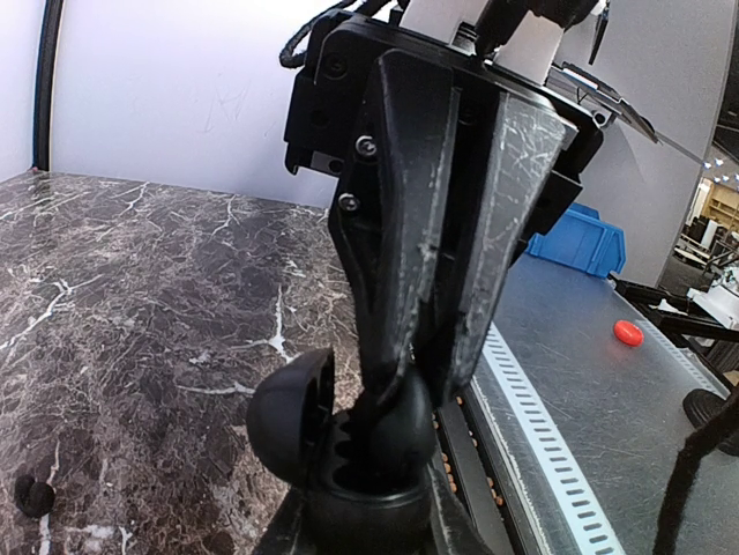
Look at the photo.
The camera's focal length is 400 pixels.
How far does the camera sit from the spot at (417, 516)? I need it in m. Just the number. 0.062
Give me the range from the camera to the spot at (576, 134). I need it in m. Just the number. 0.114
Need the closer of the spot at (230, 453) and the spot at (364, 116) to the camera. spot at (364, 116)
Along the viewing direction, how far away is the spot at (27, 357)? I need it in m. Just the number. 0.227
what depth is the spot at (244, 497) at
I need it in m. Just the number. 0.195
